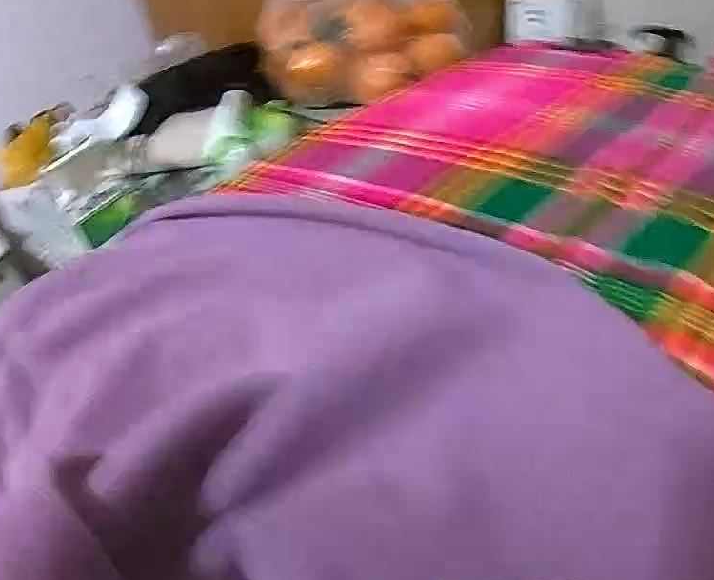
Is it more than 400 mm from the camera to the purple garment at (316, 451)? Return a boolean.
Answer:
false
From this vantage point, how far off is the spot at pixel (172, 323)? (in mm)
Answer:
247
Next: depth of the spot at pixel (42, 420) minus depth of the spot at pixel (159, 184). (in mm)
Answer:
-576
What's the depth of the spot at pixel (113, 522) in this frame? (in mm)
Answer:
149
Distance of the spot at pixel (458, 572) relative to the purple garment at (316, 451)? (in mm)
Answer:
59
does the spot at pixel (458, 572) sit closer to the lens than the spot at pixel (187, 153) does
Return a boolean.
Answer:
true
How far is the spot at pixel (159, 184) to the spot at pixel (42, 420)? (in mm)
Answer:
628
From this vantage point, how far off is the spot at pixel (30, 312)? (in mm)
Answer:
294
